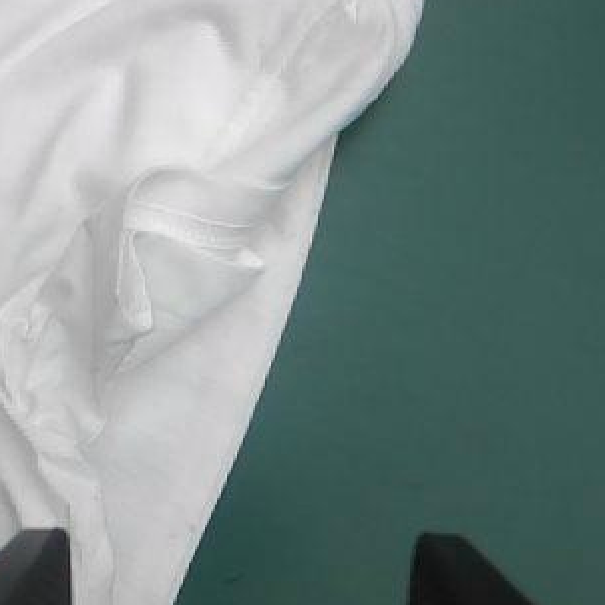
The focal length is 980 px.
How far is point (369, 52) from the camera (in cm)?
31.9
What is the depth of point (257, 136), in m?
0.325
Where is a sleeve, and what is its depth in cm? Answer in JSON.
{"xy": [116, 349], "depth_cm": 28.7}
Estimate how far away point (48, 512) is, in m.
0.296
